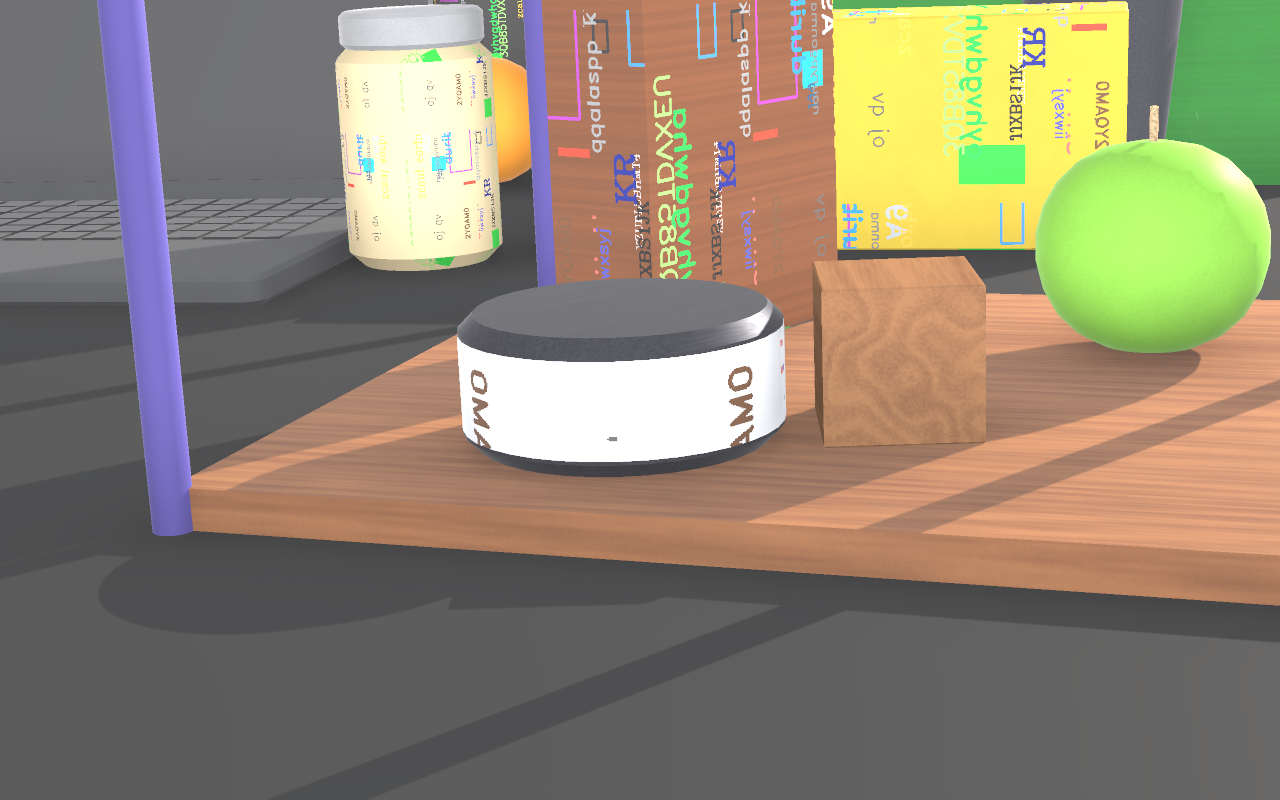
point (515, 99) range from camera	106.1 cm.
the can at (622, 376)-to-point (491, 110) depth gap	36.5 cm.
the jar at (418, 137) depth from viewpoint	82.9 cm.
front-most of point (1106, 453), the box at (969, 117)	Point (1106, 453).
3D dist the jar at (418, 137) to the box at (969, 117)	22.6 cm.
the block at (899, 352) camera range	50.8 cm.
